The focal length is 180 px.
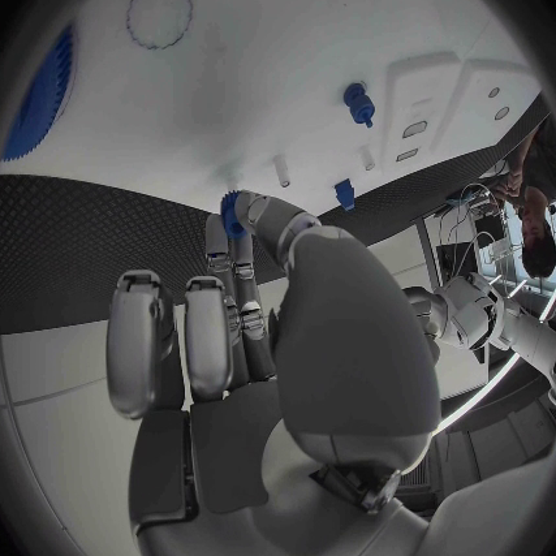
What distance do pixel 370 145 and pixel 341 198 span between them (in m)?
0.06

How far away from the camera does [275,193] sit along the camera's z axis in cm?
17.1

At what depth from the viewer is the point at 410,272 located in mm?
1128

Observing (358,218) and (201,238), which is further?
(358,218)

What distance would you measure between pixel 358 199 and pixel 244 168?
0.680 feet

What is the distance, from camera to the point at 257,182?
0.477 ft

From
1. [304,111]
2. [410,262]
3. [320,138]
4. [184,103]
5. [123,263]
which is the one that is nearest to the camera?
[184,103]

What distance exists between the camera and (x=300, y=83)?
7.1 centimetres

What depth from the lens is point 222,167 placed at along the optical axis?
0.11m

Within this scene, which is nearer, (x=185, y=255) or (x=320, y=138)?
(x=320, y=138)

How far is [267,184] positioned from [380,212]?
1.143 ft

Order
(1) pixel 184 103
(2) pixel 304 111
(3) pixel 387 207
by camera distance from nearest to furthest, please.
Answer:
(1) pixel 184 103, (2) pixel 304 111, (3) pixel 387 207

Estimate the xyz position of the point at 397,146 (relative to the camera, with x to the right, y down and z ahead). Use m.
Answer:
(0.115, -0.102, 0.128)

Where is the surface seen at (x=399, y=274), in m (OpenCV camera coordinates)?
(0.948, -0.026, 1.188)

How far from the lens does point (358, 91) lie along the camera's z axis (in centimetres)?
7.5

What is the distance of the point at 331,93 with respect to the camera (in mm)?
79

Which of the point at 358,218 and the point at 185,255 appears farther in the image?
the point at 358,218

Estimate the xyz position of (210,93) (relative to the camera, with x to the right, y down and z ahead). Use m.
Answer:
(-0.033, -0.071, 0.063)

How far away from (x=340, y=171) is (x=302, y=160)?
0.05 metres

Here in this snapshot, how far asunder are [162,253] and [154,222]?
0.251 ft

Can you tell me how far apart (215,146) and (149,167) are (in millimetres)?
44

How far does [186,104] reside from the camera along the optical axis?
0.06 m

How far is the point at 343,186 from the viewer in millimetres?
183
